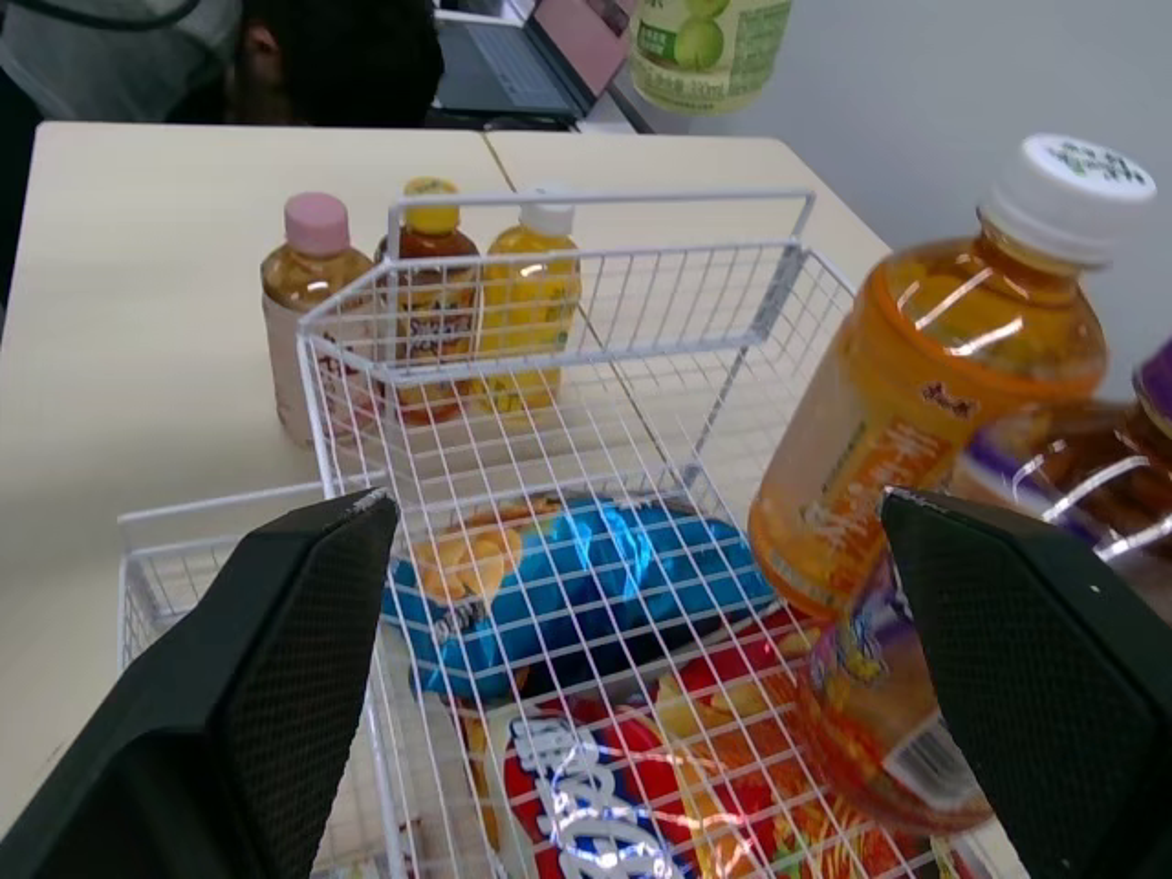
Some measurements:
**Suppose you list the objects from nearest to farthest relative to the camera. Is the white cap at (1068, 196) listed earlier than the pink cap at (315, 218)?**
Yes

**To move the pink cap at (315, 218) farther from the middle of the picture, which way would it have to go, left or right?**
Left

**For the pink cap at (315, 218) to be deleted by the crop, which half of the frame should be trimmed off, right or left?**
Left

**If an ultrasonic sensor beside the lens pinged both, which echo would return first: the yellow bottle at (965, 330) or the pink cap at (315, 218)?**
The yellow bottle

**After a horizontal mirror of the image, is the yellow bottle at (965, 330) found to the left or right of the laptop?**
Left

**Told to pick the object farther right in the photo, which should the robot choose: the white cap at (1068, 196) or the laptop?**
The white cap

